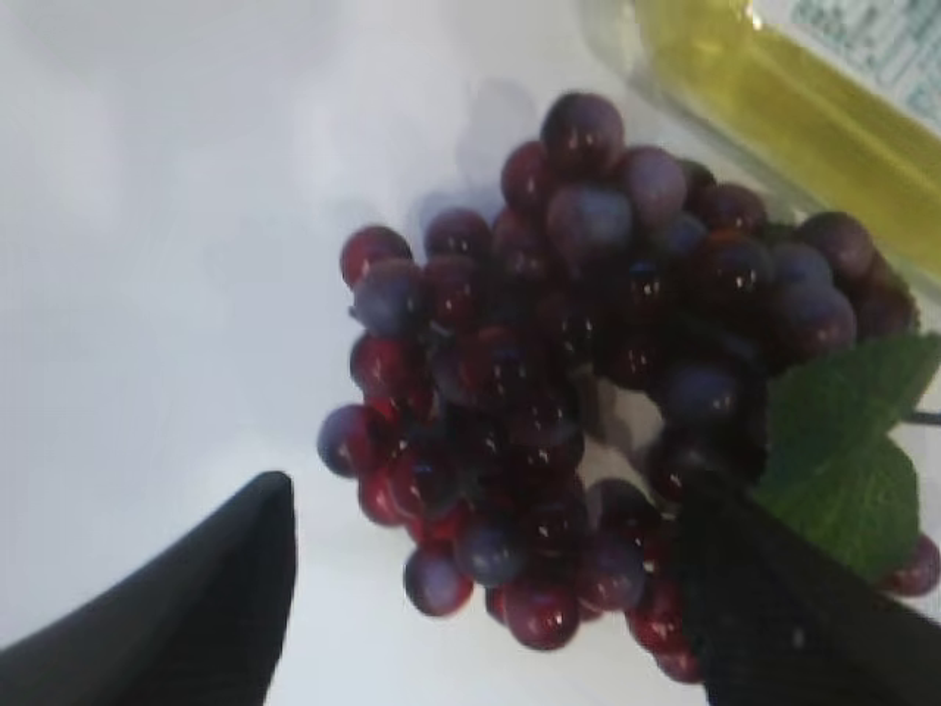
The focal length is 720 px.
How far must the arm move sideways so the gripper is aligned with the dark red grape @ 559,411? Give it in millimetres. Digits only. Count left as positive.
-17
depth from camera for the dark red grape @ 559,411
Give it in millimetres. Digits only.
163
